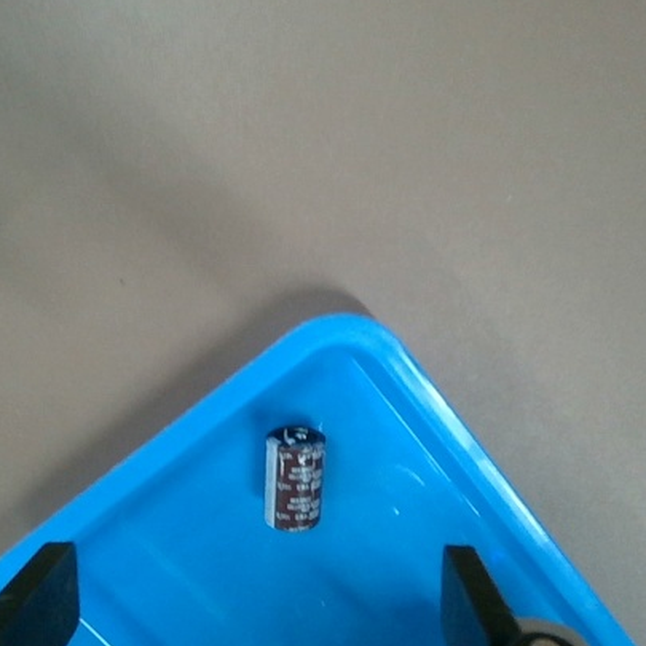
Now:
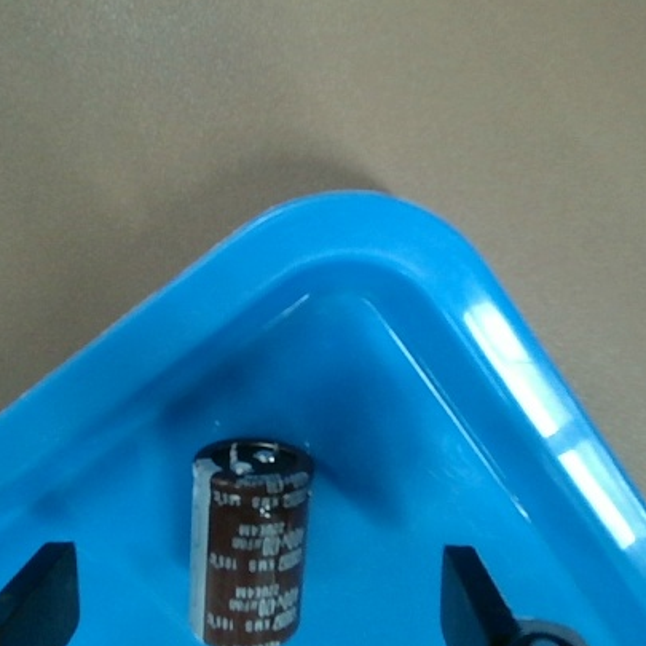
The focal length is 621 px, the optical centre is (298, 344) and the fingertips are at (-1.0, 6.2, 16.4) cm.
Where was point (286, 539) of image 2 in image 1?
[313, 474]
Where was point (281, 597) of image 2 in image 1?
[312, 503]
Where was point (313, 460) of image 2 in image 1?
[324, 436]
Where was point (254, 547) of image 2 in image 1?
[299, 478]
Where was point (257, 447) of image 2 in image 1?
[297, 430]
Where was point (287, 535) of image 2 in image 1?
[314, 472]
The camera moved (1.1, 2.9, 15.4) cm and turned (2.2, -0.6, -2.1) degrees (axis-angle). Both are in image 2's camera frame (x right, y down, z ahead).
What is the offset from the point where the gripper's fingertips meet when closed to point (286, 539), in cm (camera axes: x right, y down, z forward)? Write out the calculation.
Match in image 1: (313, 474)
Lens distortion: small
Without the rotation = (313, 474) rotated by (-2.2, 0.6, 2.1) degrees = (314, 500)
Shift in y = 500 - 539 = -39 px
Pixels from centre = 500 - 344 = 156 px
Depth = (focal length * move down - pixels from centre * move ahead) / shift = (621 * 2.9 - 156 * 15.4) / (-39) = (1800.9 - 2402.4) / (-39) = -601.5 / (-39) = 15.4 cm
Right of the camera = (x - centre x) * depth / focal length = (286 - 298) * 15.4 / 621 = -0.3 cm
Down from the camera = (y - centre y) * depth / focal length = (539 - 344) * 15.4 / 621 = 4.8 cm
Offset = (right, down, depth) - fingertips = (-0.3, 4.8, 15.4) - (-1.0, 6.2, 16.4) = (0.7, -1.4, -1.0) cm
Between the fingers? maybe
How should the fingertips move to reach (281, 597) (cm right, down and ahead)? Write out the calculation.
Match in image 1: (312, 503)
Lens distortion: small
Without the rotation = (312, 503) rotated by (-2.2, 0.6, 2.1) degrees = (312, 529)
Shift in y = 529 - 597 = -68 px
Pixels from centre = 529 - 344 = 185 px
Depth = (focal length * move down - pixels from centre * move ahead) / shift = (621 * 2.9 - 185 * 15.4) / (-68) = (1800.9 - 2849) / (-68) = -1048.1 / (-68) = 15.4 cm
Right of the camera = (x - centre x) * depth / focal length = (281 - 298) * 15.4 / 621 = -0.4 cm
Down from the camera = (y - centre y) * depth / focal length = (597 - 344) * 15.4 / 621 = 6.3 cm
Offset = (right, down, depth) - fingertips = (-0.4, 6.3, 15.4) - (-1.0, 6.2, 16.4) = (0.6, 0.1, -1.0) cm
Between the fingers? yes
